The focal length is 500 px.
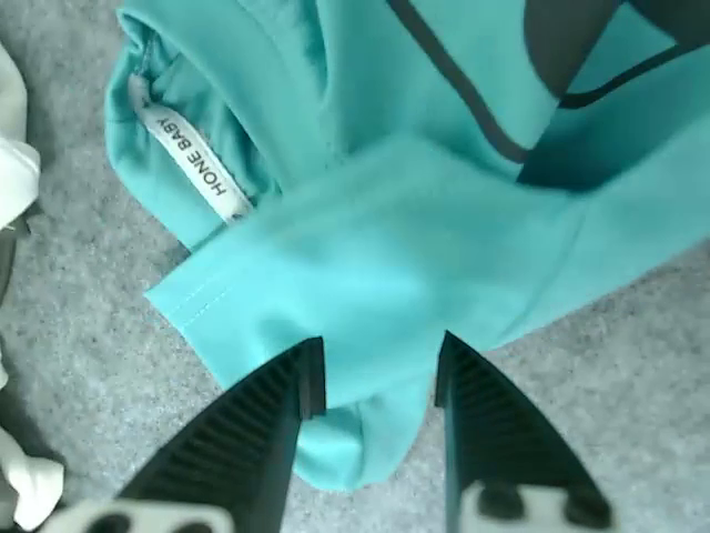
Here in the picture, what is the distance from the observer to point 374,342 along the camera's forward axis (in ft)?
0.535

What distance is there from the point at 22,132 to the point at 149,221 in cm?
4.6

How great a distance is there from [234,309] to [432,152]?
3.16 inches

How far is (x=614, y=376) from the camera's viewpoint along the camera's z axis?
0.176m

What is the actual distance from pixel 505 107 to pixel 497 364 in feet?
0.291

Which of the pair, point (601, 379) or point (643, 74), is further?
point (601, 379)

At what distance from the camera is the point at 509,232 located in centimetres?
15.1

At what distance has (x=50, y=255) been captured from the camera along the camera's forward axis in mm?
182

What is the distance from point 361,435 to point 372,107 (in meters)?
0.110

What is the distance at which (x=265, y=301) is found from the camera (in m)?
0.162

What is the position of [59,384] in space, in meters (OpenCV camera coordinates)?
(-0.117, 0.047, 0.201)

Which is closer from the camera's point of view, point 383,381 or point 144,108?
point 144,108

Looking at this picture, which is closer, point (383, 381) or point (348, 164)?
point (348, 164)

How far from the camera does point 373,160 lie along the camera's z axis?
0.476 ft

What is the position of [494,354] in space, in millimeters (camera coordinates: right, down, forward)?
(50, 31, 178)

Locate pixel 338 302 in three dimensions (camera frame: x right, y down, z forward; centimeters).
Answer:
(-0.4, 1.1, 15.9)

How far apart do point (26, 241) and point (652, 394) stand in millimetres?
230

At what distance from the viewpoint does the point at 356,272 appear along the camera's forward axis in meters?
0.154

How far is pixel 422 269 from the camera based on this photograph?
0.153 metres

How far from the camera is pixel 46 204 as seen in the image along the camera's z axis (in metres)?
0.175

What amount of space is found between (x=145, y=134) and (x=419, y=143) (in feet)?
0.258
